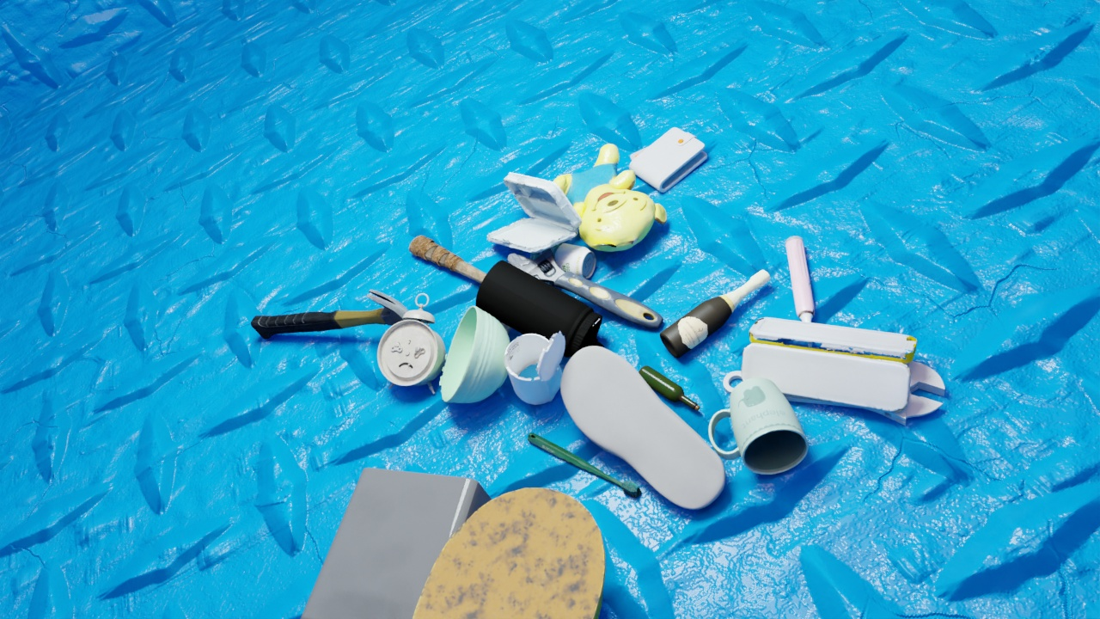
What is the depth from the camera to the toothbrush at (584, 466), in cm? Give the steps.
Opposite edges: (528, 434), (640, 495)
Actual size across the view ≈ 17.4 cm
Apparent size = √((640 - 528)² + (495 - 434)²) = 128 px
Focal length ≈ 790 px
Depth = focal length × actual size / apparent size = 790 × 17.4 / 128 = 107.4 cm
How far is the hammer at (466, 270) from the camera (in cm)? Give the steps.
Opposite edges: (409, 244), (525, 328)
Actual size across the view ≈ 24.6 cm
Apparent size = √((525 - 409)² + (328 - 244)²) = 143 px
Depth = focal length × actual size / apparent size = 790 × 24.6 / 143 = 135.9 cm
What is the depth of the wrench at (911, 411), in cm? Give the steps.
Opposite edges: (727, 393), (944, 383)
Actual size across the view ≈ 28.6 cm
Apparent size = √((944 - 727)² + (393 - 383)²) = 217 px
Depth = focal length × actual size / apparent size = 790 × 28.6 / 217 = 104.1 cm
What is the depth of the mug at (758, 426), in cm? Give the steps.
Opposite edges: (708, 431), (803, 431)
Actual size across the view ≈ 12.2 cm
Apparent size = 803 - 708 = 95 px
Depth = focal length × actual size / apparent size = 790 × 12.2 / 95 = 101.5 cm
